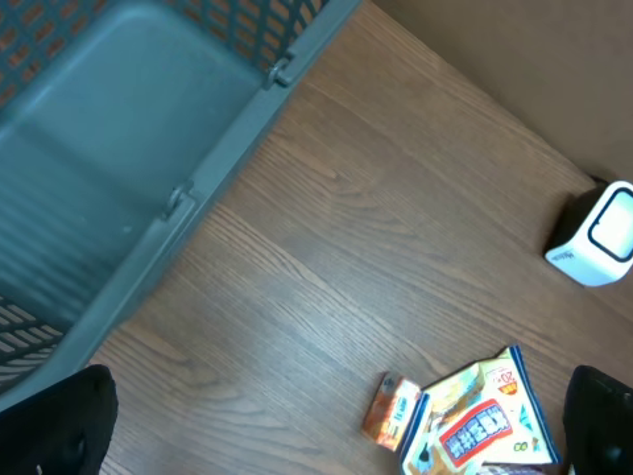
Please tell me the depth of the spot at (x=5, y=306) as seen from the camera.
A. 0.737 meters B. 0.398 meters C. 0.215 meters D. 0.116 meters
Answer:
B
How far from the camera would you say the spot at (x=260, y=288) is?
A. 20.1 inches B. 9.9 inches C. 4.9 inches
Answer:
A
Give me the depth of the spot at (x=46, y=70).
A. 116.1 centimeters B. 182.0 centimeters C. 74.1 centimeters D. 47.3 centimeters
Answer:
D
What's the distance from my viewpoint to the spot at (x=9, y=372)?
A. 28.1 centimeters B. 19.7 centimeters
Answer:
A
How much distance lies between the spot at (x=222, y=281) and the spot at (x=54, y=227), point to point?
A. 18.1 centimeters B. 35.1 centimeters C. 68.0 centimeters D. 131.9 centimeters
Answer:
A
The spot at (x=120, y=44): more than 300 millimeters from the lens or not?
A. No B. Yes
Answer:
B
